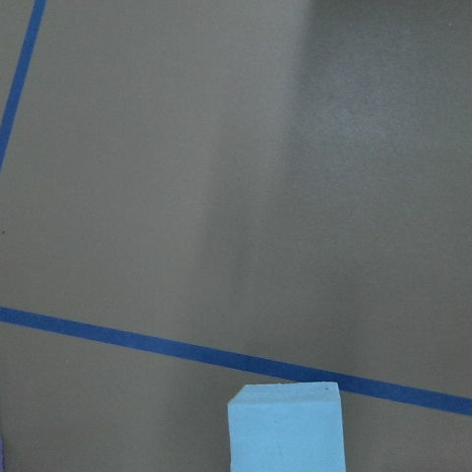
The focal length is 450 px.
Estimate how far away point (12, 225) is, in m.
0.33
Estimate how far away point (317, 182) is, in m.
0.30
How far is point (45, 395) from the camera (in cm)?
30.4
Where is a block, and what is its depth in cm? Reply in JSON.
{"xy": [284, 425], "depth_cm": 22.8}
